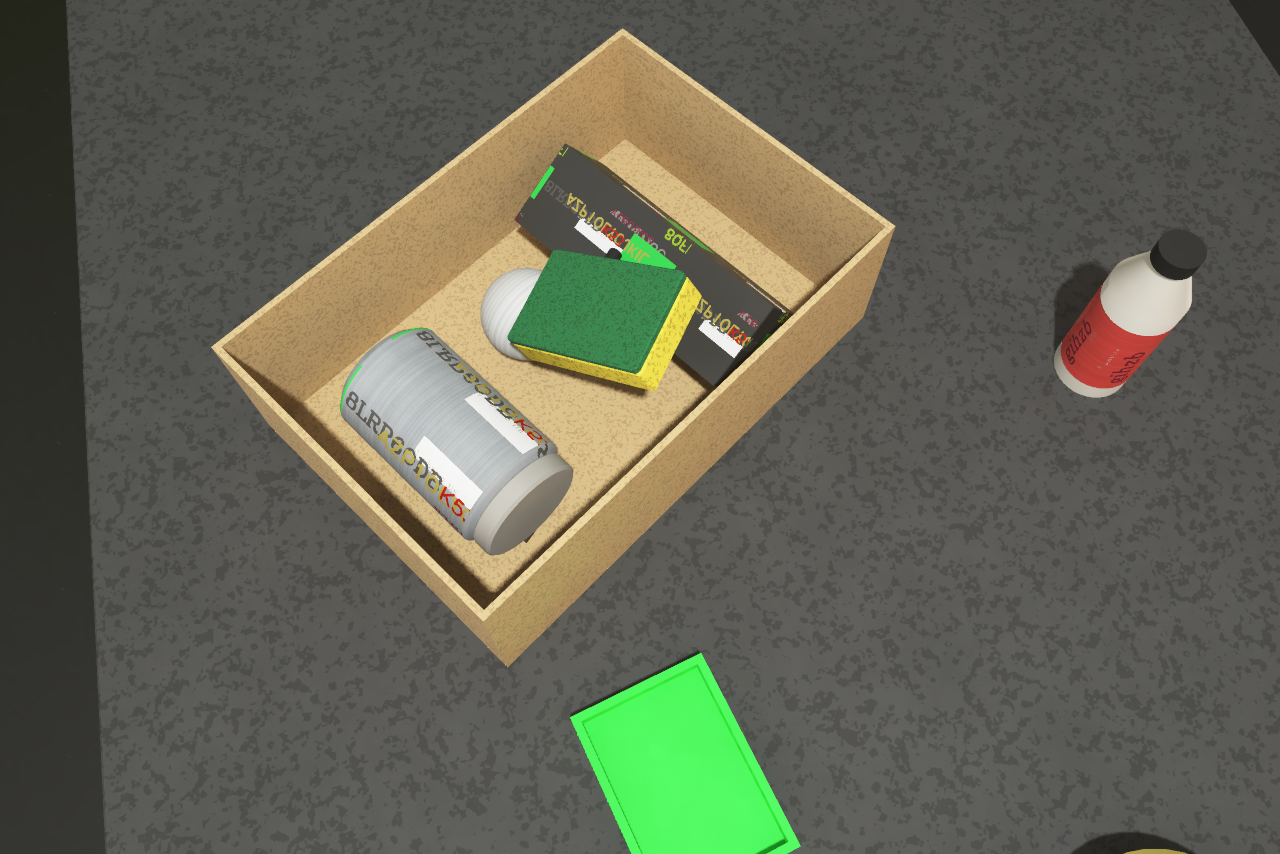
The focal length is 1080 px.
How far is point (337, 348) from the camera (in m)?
0.795
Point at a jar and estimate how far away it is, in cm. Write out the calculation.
Location: (455, 439)
Opposite edges: (367, 352), (542, 523)
Apparent span = √((542 - 367)² + (523 - 352)²) = 245 px
Actual span ≈ 15.6 cm
Depth = focal length × actual span / apparent span = 1080 × 15.6 / 245 = 68.8 cm
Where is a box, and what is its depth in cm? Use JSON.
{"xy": [648, 235], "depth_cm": 76.8}
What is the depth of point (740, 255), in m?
0.862
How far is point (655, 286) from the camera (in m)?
0.679
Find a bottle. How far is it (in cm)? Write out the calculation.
Location: (1130, 315)
Opposite edges: (1102, 285), (1163, 338)
Apparent span = √((1163 - 1102)² + (338 - 285)²) = 81 px
Actual span ≈ 5.5 cm
Depth = focal length × actual span / apparent span = 1080 × 5.5 / 81 = 73.3 cm
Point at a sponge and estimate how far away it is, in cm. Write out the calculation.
Location: (606, 317)
Opposite edges: (589, 374), (618, 260)
Apparent span = √((618 - 589)² + (374 - 260)²) = 118 px
Actual span ≈ 7.8 cm
Depth = focal length × actual span / apparent span = 1080 × 7.8 / 118 = 71.4 cm
